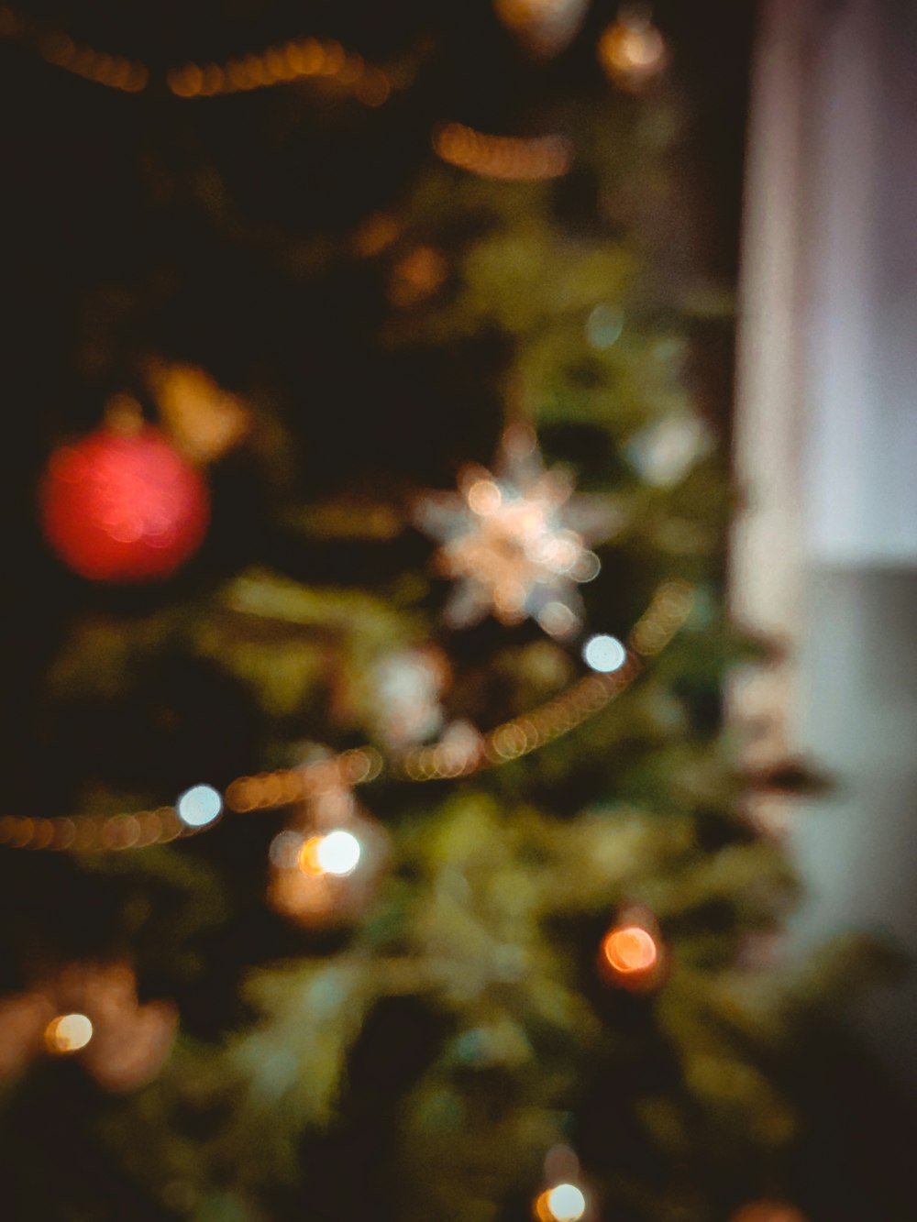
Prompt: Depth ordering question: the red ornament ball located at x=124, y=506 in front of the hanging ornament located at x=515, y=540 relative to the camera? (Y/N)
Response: Y

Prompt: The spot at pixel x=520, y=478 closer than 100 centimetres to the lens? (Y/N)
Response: Y

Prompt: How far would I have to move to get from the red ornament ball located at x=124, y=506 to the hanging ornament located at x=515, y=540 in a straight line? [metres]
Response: 0.190 metres

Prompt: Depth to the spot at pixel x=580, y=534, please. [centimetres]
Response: 50.5 centimetres

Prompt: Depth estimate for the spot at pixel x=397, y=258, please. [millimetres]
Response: 476 millimetres

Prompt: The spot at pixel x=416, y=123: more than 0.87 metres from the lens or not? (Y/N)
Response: N

